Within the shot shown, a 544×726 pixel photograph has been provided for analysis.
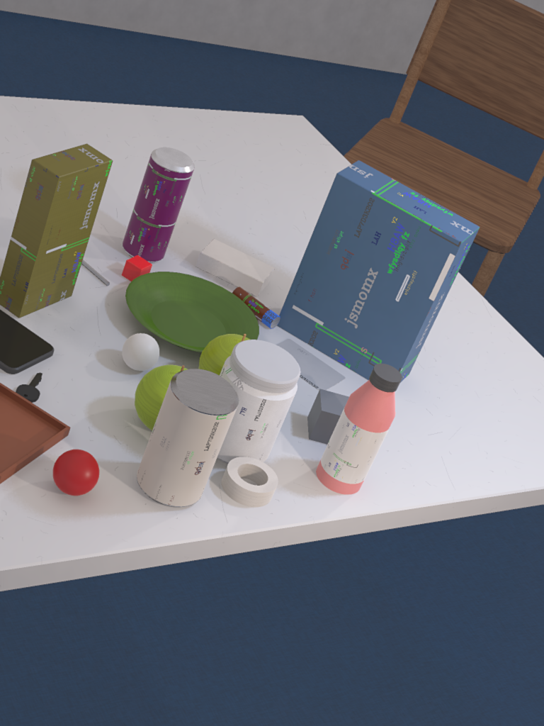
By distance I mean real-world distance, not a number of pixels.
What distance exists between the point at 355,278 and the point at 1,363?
42.1 cm

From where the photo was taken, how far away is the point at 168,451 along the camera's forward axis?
127.3 cm

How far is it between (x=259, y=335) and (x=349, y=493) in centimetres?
27.3

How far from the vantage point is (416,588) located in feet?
8.983

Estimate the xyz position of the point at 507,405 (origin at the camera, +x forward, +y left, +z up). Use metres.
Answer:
(1.675, -0.286, -0.051)

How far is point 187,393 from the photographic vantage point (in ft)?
4.109

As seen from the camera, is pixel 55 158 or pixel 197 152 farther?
pixel 197 152

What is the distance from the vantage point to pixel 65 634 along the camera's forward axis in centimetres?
232.7

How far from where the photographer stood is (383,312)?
5.153ft

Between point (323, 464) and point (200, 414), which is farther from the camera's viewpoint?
point (323, 464)

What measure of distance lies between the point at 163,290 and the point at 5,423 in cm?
34.1

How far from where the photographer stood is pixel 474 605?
2755mm

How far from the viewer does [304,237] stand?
1.856 metres

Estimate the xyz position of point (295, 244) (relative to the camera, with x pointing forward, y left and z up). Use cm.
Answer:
(183.0, -3.1, 15.7)

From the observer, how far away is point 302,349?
1.618 metres

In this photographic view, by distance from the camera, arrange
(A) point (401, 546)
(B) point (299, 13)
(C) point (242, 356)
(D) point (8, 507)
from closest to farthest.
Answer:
1. (D) point (8, 507)
2. (C) point (242, 356)
3. (A) point (401, 546)
4. (B) point (299, 13)

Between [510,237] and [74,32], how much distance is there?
6.345ft
